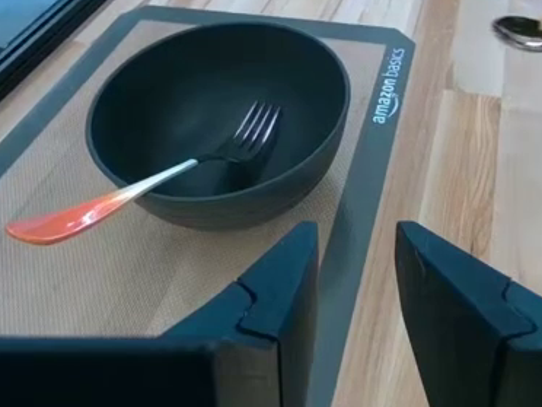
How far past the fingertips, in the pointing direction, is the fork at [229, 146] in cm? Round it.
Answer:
Roughly 20 centimetres.
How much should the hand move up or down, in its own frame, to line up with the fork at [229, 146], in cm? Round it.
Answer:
You'd move 4 centimetres down.
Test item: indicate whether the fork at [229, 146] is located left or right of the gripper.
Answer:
Looks like left.
